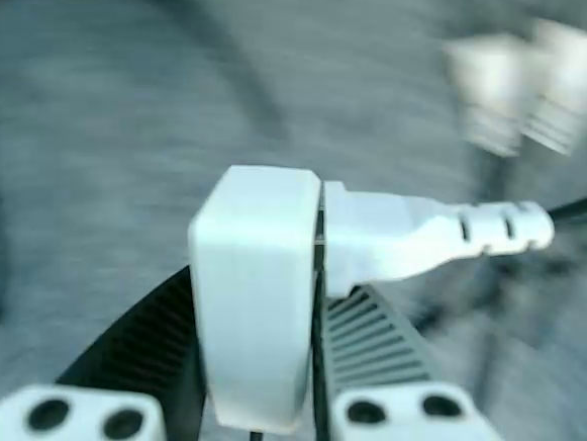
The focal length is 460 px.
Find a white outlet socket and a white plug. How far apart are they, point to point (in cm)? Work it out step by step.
White outlet socket: pixel (253, 288), depth ≈ 9.2 cm
White plug: pixel (415, 240), depth ≈ 9.6 cm
Gap in the image plane ≈ 3.5 cm
Depth gap = 9.6 - 9.2 = 0.4 cm
Total distance = sqrt(gap in the image plane^2 + depth gap^2) = sqrt(3.5^2 + 0.4^2) = 3.5 cm
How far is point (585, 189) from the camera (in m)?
0.180
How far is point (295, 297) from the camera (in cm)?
9.2
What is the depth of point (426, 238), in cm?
9.7
